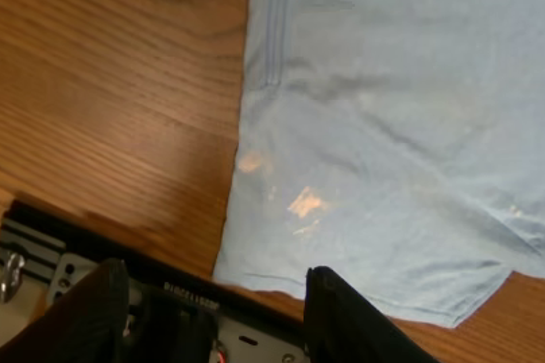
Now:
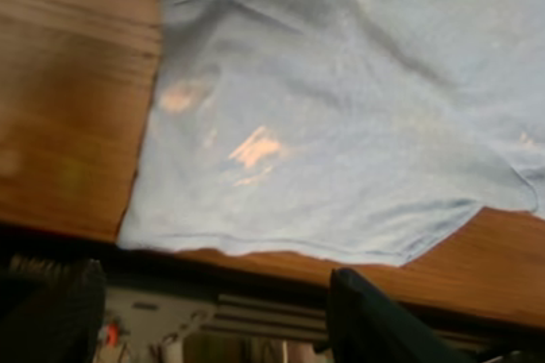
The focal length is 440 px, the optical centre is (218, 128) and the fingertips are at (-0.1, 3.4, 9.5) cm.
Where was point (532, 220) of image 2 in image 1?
out of view
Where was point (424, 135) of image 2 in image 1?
[430, 199]
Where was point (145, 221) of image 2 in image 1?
[230, 260]
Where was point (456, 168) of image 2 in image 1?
[468, 230]
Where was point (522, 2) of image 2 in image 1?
[480, 102]
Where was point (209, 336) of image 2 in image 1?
out of view
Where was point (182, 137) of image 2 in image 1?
[253, 192]
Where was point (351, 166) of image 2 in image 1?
[380, 223]
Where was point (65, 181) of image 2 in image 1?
[205, 233]
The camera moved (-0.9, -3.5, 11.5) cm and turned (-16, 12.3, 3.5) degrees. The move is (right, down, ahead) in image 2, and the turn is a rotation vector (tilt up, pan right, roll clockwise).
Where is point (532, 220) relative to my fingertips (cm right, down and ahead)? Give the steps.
Match in image 1: out of view, so can't triangulate
Estimated depth ≈ 27.5 cm
Right of the camera ≈ 19.9 cm
Down from the camera ≈ 5.9 cm
Offset = (right, down, depth) - fingertips = (19.9, 5.9, 27.5) - (-0.1, 3.4, 9.5) = (20.0, 2.5, 18.0) cm
Between the fingers? no
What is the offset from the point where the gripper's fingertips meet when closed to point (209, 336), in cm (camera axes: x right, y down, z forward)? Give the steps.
Match in image 1: out of view, so can't triangulate
Estimated depth ≈ 30.9 cm
Right of the camera ≈ -0.6 cm
Down from the camera ≈ 14.8 cm
Offset = (right, down, depth) - fingertips = (-0.6, 14.8, 30.9) - (-0.1, 3.4, 9.5) = (-0.5, 11.4, 21.4) cm
Between the fingers? no
